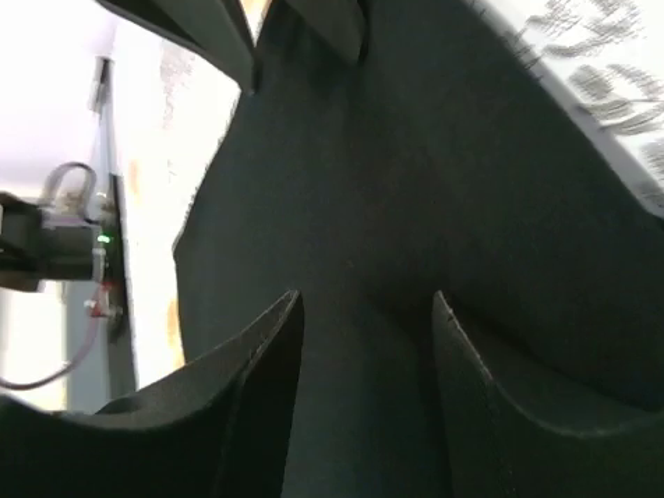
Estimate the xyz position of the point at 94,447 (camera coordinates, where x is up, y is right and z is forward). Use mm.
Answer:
(-16, -19, 46)

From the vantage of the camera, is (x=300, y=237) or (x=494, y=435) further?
(x=300, y=237)

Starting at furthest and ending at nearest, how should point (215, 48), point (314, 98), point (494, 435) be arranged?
point (314, 98) > point (215, 48) > point (494, 435)

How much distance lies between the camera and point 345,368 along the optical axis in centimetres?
19.4

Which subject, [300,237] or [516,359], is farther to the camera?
[300,237]

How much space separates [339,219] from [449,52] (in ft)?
0.245

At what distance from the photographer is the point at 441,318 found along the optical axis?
0.136m

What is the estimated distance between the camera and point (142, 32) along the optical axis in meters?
0.571

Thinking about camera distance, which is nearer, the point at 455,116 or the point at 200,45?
the point at 455,116

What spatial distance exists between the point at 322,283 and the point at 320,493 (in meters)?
0.075

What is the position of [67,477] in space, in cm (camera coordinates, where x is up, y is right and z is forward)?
(-1.8, -2.1, 4.6)

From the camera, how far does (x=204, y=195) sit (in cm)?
34.3

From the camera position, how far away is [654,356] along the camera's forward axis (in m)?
0.101

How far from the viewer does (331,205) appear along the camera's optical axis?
0.690ft

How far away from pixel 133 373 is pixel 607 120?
0.487 m

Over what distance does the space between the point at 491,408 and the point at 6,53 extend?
83.4 centimetres

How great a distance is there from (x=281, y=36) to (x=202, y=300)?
16.2 cm

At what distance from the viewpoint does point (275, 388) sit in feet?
0.368

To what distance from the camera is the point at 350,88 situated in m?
0.200

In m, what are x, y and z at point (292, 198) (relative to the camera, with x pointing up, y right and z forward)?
(0.022, -0.017, 0.238)

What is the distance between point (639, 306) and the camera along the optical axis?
104mm

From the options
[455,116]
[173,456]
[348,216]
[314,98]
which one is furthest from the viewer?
[314,98]

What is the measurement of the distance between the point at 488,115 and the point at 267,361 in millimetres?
86
